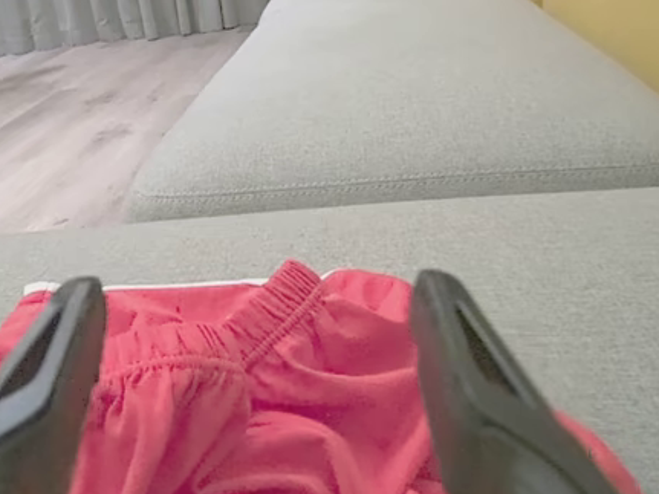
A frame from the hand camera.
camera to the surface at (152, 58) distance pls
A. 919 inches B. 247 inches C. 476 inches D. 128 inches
D.
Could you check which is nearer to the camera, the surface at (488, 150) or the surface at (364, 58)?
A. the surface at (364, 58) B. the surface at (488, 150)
B.
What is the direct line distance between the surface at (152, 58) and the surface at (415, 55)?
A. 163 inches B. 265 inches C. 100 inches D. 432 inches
C.
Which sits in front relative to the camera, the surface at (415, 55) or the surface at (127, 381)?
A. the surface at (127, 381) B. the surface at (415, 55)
A.
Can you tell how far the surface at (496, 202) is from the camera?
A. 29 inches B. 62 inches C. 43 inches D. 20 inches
D.
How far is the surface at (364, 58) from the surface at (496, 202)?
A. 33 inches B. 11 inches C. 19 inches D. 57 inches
C.
